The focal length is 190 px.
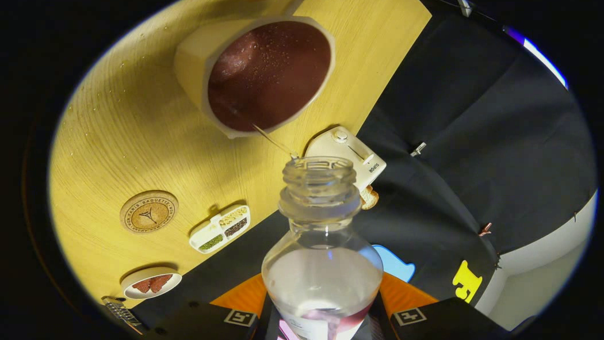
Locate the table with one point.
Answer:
(126, 129)

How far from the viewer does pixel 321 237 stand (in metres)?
0.078

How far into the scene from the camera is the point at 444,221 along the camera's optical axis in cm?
77.3

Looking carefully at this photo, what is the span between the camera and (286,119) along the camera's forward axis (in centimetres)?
11.1

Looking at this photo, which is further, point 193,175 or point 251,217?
point 251,217

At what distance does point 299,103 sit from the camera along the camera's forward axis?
11.7cm

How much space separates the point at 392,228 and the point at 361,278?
76.6 cm

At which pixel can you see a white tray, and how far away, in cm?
(220, 228), 34.1 cm

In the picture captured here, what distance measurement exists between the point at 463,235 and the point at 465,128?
0.732 m

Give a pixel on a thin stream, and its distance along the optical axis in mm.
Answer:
(277,144), 343 mm

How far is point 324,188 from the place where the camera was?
74mm

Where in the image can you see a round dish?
[151, 282]

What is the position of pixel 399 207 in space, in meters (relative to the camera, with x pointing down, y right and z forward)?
(0.196, 0.450, 0.774)

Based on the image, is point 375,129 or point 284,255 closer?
point 284,255

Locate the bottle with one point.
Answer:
(321, 250)

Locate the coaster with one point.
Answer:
(148,211)

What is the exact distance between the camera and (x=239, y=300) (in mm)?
77

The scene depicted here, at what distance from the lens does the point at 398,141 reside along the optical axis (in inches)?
40.60

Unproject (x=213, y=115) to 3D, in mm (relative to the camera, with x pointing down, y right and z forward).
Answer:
(-27, -38, 71)

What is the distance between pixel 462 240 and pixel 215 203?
4.001 feet

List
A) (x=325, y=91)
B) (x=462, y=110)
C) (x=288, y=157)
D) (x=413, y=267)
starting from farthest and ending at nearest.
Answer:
(x=462, y=110) → (x=413, y=267) → (x=288, y=157) → (x=325, y=91)

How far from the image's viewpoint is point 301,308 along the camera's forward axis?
0.215 ft

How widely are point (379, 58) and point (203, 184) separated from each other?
470 mm
